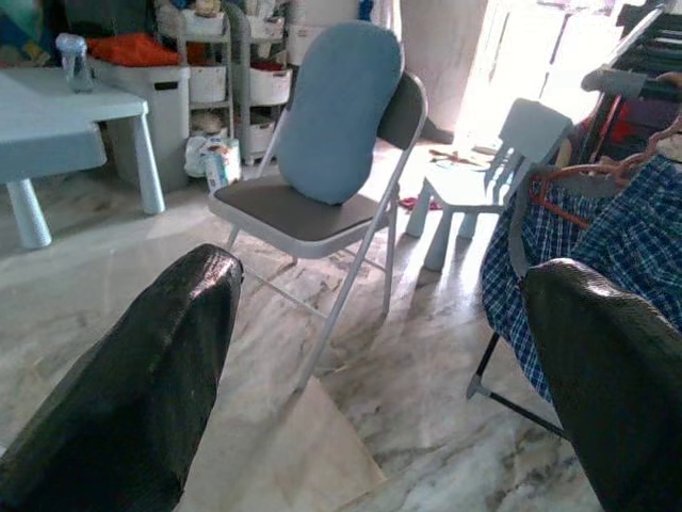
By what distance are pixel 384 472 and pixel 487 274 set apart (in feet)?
1.667

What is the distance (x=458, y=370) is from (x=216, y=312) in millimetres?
1169

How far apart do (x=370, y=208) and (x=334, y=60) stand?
1.195 feet

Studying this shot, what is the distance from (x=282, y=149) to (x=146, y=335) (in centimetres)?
108.5

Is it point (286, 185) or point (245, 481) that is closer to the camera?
point (245, 481)

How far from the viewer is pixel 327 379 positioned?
3.578 feet

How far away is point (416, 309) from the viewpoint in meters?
1.357

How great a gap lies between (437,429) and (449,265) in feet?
2.371

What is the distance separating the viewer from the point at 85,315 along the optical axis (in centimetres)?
117.1

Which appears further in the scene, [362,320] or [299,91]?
[362,320]

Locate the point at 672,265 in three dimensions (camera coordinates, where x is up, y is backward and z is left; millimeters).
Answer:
(-8, -429, -335)

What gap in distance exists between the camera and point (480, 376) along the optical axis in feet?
3.514

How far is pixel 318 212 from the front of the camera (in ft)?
3.299

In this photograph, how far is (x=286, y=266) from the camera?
1.482 meters

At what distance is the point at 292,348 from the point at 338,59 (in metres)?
0.740

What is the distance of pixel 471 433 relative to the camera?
99.7 cm

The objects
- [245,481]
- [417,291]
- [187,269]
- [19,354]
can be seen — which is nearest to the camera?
[187,269]

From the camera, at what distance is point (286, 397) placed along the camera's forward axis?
1028 mm

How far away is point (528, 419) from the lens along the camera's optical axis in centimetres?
104.5

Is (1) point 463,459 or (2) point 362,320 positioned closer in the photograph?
(1) point 463,459

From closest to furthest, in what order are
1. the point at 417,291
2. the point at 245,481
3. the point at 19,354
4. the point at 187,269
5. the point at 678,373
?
the point at 678,373 → the point at 187,269 → the point at 245,481 → the point at 19,354 → the point at 417,291

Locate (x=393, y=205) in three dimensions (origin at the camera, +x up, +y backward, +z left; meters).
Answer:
(0.125, -1.063, -0.136)

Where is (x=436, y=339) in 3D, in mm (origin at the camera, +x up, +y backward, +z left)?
(-243, -1253, -284)
